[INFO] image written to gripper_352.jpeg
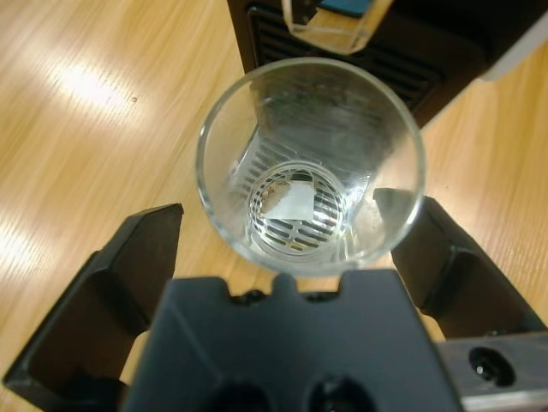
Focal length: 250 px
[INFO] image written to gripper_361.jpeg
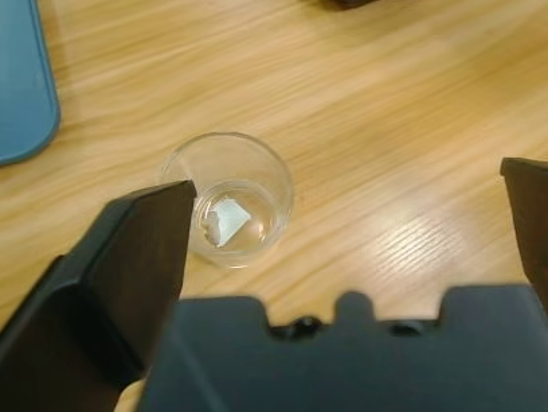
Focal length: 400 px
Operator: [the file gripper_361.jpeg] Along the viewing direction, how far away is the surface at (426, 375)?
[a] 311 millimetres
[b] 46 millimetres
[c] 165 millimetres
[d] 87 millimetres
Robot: [b]
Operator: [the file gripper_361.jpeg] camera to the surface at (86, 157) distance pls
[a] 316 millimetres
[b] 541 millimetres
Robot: [a]
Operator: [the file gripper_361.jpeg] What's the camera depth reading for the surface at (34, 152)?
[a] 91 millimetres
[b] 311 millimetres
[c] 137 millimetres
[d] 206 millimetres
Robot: [b]
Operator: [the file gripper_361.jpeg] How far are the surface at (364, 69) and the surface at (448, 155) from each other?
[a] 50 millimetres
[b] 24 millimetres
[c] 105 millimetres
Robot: [c]
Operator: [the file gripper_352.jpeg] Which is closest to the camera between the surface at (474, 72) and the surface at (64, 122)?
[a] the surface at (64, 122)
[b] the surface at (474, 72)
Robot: [b]
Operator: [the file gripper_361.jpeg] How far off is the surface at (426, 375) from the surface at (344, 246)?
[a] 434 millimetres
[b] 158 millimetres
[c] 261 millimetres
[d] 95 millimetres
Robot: [c]
